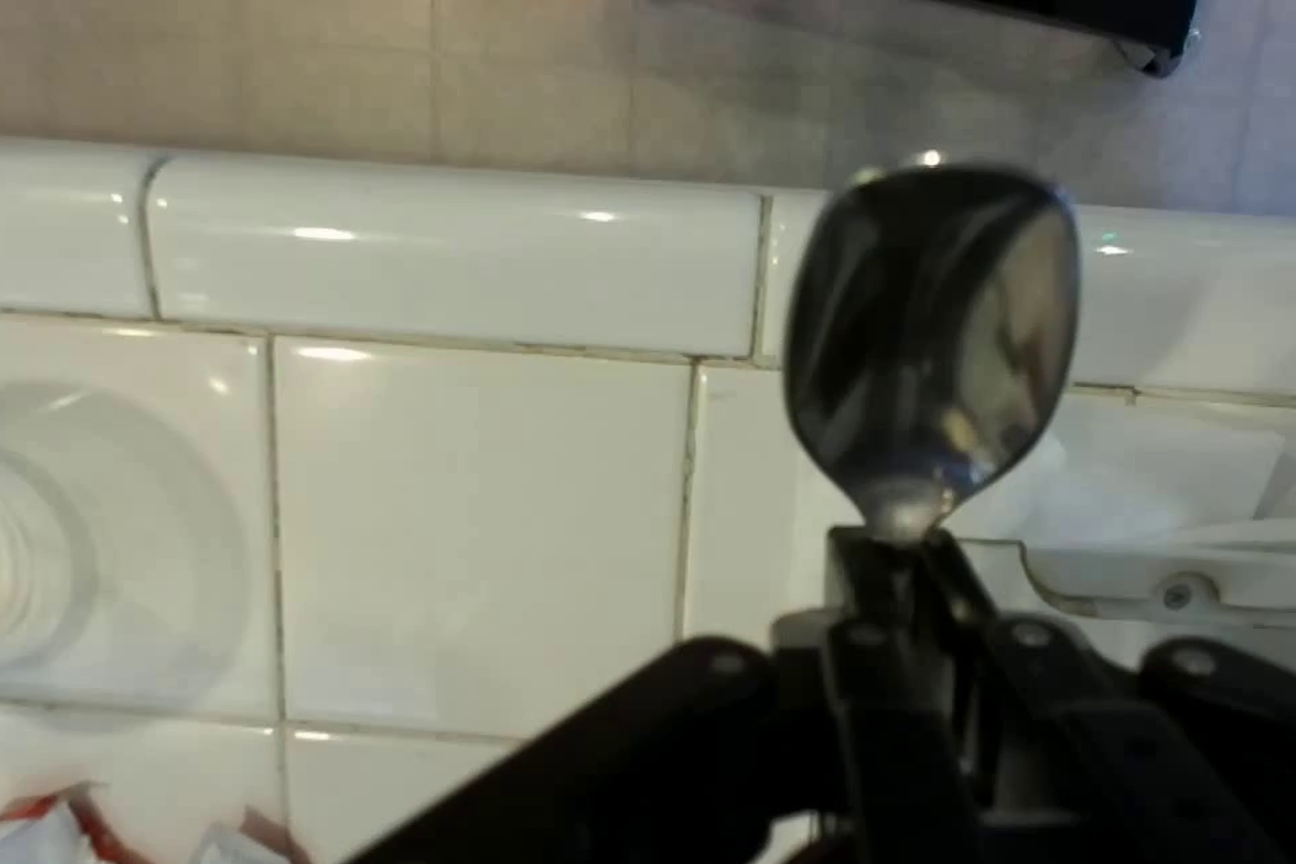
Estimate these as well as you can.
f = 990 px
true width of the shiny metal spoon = 4.4 cm
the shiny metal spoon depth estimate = 15.1 cm
